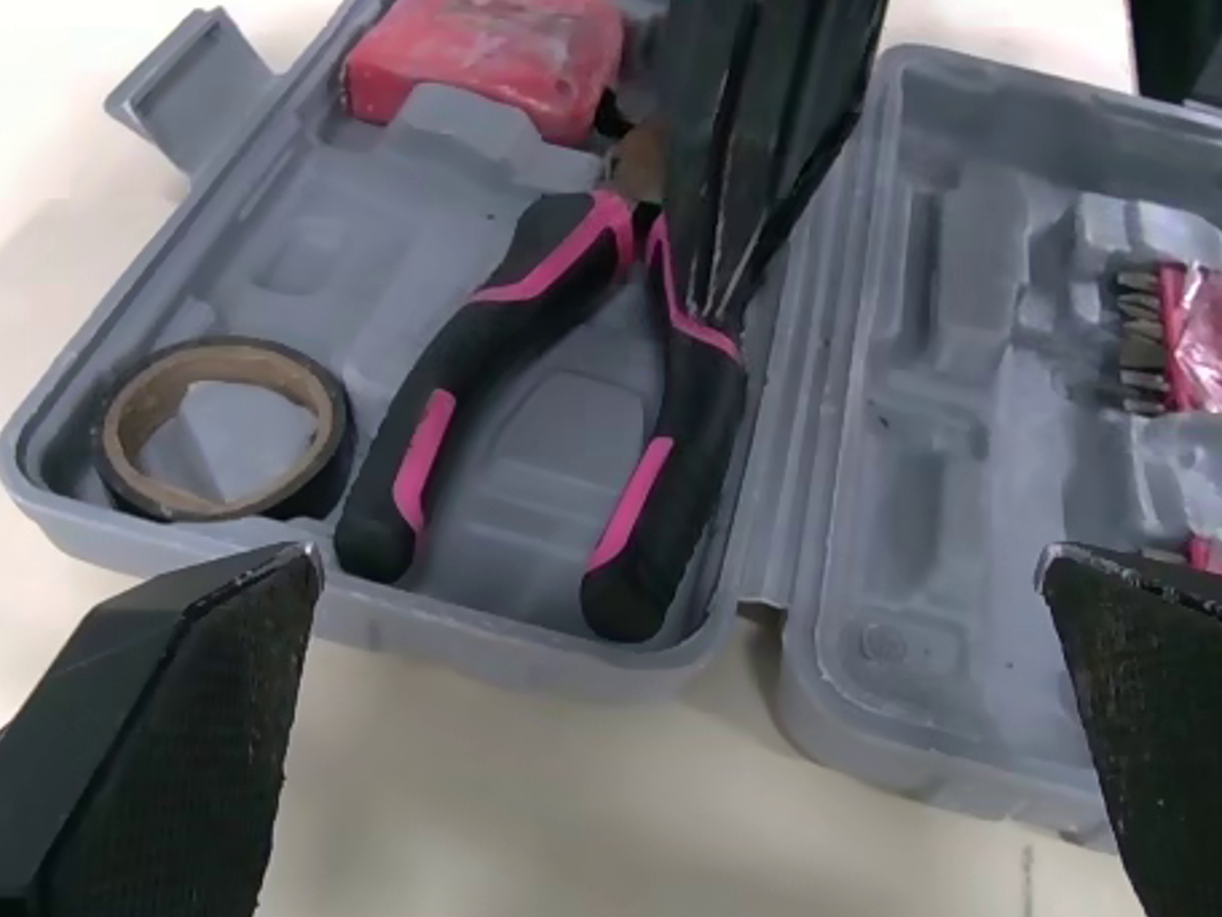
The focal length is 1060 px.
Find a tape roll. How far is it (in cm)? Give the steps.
Position in the image: (146, 398)
Edge pixels: (95, 430), (349, 430)
Size in the image = 349 - 95 = 254 px
Physical size ≈ 4.2 cm
Distance = focal length × physical size / size in the image = 1060 × 4.2 / 254 = 17.5 cm
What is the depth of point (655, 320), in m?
0.218
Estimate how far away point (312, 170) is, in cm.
23.3
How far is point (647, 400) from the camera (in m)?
0.208
